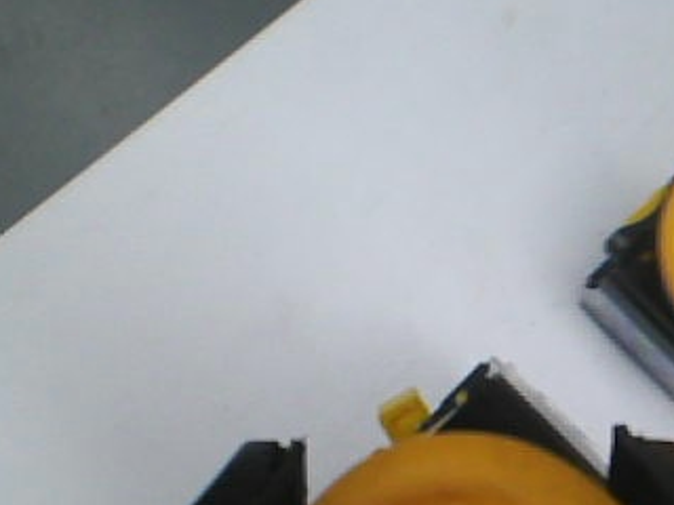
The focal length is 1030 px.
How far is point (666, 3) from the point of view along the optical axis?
240 millimetres

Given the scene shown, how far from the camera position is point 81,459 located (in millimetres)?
230

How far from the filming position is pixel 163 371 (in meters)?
0.232

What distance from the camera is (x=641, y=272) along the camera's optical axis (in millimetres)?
187

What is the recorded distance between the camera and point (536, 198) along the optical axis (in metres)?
0.233

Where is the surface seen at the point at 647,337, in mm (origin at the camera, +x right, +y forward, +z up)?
(61, 199, -17)

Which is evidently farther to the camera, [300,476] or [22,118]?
[22,118]

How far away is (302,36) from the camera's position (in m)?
0.245

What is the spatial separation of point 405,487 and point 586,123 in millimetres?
154

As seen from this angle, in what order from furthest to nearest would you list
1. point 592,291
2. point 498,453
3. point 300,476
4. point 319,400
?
point 319,400
point 592,291
point 300,476
point 498,453

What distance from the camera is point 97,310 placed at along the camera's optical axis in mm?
236

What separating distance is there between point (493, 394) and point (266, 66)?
0.384ft

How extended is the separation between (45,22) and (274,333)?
859 mm

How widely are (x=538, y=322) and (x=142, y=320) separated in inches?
3.46

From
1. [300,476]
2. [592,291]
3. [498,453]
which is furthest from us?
[592,291]

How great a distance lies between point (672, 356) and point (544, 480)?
0.341ft

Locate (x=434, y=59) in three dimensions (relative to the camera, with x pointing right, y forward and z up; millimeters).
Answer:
(23, 241, 45)

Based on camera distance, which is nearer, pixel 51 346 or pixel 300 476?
pixel 300 476

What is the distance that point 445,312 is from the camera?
0.230 meters

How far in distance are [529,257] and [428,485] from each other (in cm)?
13.7

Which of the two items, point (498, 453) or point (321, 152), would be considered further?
point (321, 152)

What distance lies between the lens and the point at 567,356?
0.742ft

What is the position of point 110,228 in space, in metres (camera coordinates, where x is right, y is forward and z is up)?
(-0.050, 0.239, 0.005)
